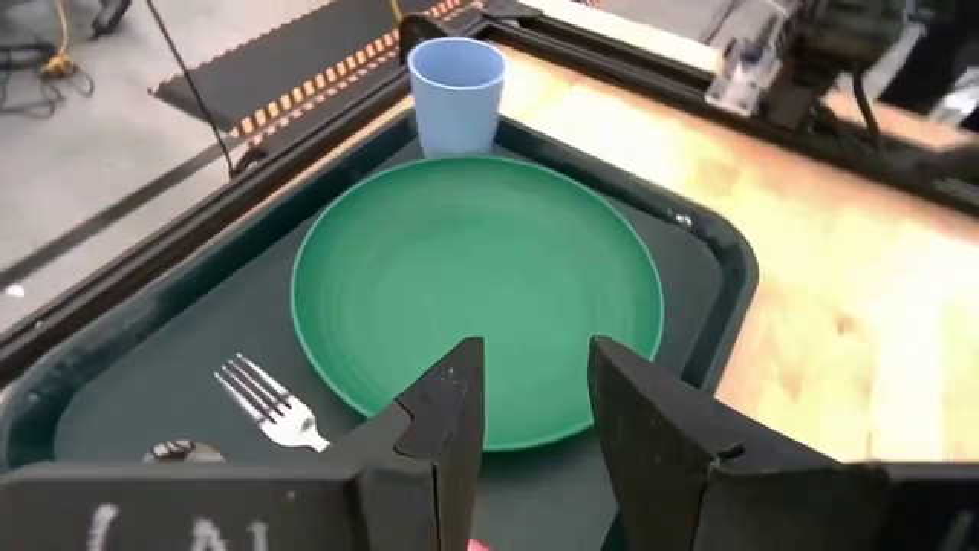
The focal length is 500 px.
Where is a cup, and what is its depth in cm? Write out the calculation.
Pixel: (456, 66)
Opposite edges: (454, 36), (461, 155)
Apparent size = √((461 − 454)² + (155 − 36)²) = 119 px
True size ≈ 9.8 cm
Depth = focal length × true size ÷ apparent size = 500 × 9.8 ÷ 119 = 41.2 cm
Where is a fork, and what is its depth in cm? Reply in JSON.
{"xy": [280, 414], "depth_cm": 30.9}
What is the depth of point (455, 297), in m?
0.38
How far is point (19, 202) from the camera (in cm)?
157.1
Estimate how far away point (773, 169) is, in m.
0.52
